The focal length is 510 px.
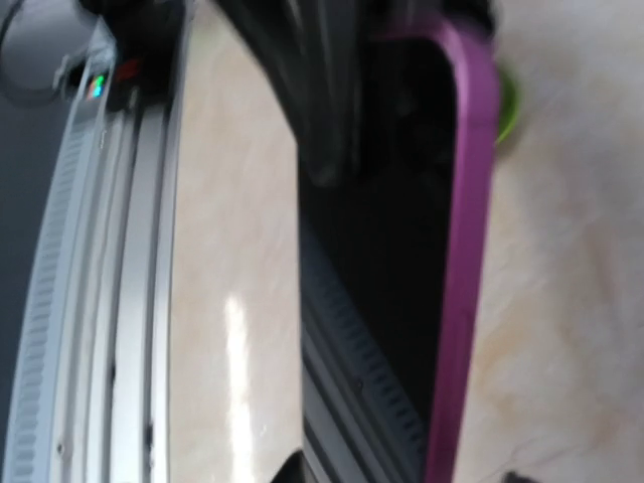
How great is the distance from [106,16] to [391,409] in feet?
1.533

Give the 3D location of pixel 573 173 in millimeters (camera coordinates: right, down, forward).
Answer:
(183, -49, 342)

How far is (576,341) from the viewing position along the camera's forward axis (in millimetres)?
284

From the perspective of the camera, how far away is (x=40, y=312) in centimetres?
36.9

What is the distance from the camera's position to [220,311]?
34.2cm

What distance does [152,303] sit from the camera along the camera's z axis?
35.5 cm

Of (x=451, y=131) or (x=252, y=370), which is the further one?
(x=252, y=370)

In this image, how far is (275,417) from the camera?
0.298 meters

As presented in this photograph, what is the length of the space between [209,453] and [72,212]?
243 mm

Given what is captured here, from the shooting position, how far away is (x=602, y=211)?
323 mm

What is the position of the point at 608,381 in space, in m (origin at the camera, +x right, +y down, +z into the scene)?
(0.169, 0.081, 0.268)

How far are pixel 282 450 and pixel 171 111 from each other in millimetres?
320

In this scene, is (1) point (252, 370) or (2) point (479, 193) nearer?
(2) point (479, 193)

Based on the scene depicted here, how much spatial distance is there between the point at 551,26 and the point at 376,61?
1.376ft

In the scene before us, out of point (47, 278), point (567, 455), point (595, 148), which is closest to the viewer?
point (567, 455)

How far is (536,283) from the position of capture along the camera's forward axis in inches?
12.12

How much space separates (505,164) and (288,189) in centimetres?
16.1

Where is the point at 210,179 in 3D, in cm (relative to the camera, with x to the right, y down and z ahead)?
(-8.5, -5.0, 40.4)

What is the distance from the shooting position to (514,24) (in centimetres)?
43.2

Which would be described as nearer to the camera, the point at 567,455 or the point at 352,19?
the point at 352,19

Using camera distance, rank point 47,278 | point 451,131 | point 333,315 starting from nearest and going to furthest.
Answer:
point 451,131
point 333,315
point 47,278

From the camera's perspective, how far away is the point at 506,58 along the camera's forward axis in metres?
0.412

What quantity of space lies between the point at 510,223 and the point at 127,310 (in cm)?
27.5
